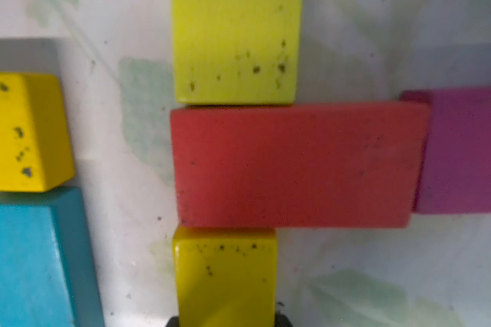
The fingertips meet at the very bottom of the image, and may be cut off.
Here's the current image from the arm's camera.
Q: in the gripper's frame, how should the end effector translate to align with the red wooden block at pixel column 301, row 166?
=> Jog 20 millimeters to the right and 59 millimeters up.
